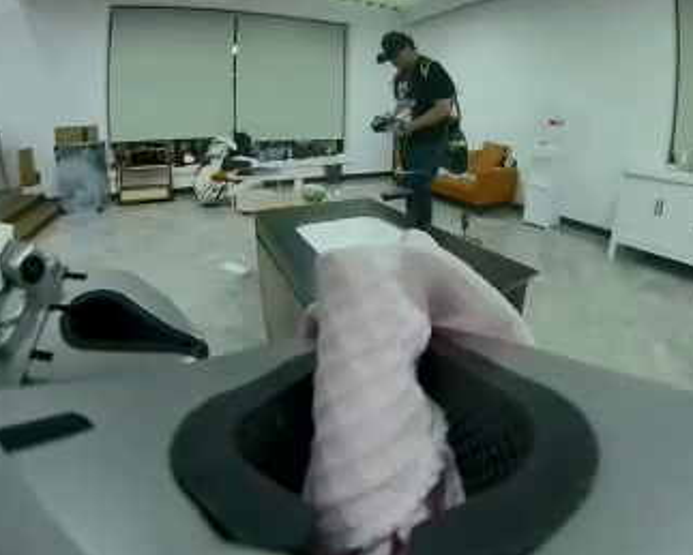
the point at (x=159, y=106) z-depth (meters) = 4.016
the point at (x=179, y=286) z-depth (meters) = 2.238
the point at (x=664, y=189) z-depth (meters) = 1.678
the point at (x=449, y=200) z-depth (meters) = 3.936
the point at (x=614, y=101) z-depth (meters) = 2.088
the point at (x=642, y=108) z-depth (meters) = 1.890
